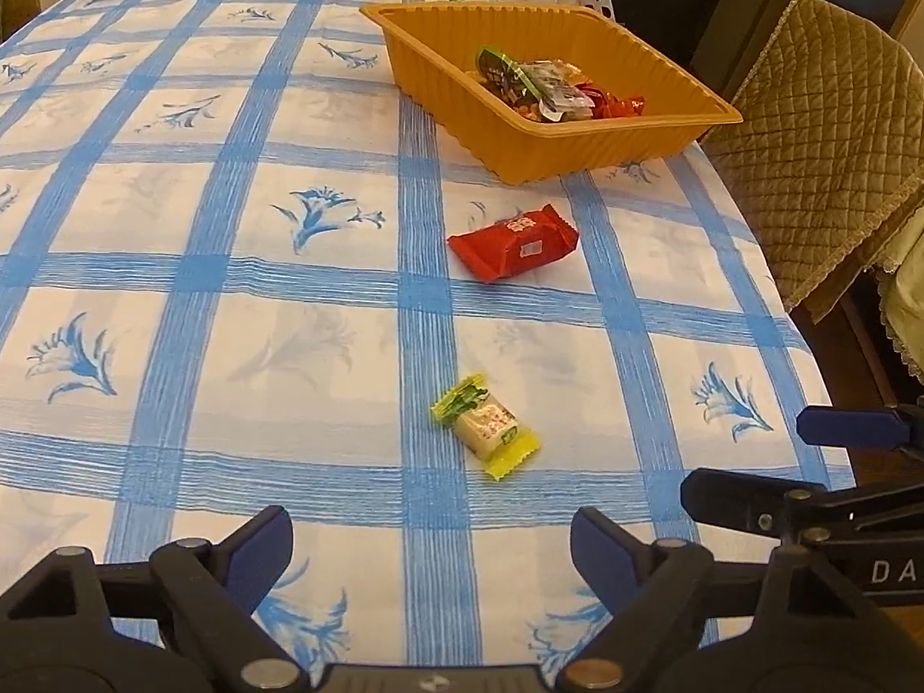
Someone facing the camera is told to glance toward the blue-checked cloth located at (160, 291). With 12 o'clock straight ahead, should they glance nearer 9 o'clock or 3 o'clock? 3 o'clock
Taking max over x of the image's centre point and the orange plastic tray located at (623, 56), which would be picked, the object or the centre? the object
